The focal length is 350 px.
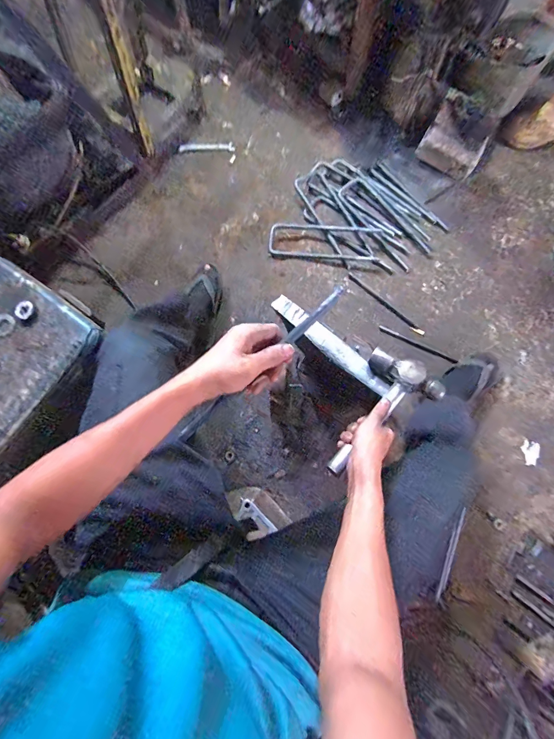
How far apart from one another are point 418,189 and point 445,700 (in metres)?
1.401

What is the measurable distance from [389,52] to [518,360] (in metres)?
1.047

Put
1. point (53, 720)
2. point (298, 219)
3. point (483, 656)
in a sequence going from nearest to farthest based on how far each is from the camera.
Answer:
1. point (53, 720)
2. point (483, 656)
3. point (298, 219)

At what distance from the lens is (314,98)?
4.087 feet

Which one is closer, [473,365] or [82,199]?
[473,365]

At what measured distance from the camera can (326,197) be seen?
117.0 cm

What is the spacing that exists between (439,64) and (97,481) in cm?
142.9

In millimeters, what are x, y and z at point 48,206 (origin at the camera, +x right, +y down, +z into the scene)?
(-745, -532, 1157)

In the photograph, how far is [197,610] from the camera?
0.383 m

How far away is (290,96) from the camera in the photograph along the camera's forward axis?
1267 millimetres

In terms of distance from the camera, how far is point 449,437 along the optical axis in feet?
2.973

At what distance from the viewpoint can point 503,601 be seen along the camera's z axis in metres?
0.843

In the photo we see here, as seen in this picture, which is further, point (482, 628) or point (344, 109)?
point (344, 109)

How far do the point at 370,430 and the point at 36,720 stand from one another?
1.458 ft

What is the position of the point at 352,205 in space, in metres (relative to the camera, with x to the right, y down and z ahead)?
(0.254, -0.546, 1.153)

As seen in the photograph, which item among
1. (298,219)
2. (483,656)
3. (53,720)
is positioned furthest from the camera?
(298,219)

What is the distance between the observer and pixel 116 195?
1.188 metres

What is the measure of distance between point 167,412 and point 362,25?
138.3 centimetres

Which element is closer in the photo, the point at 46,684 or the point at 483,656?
the point at 46,684

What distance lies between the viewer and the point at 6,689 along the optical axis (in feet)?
0.728

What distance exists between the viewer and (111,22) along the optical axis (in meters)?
0.870

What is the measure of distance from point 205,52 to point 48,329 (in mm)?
1225

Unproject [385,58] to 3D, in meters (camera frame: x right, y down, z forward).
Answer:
(0.349, -1.000, 1.101)
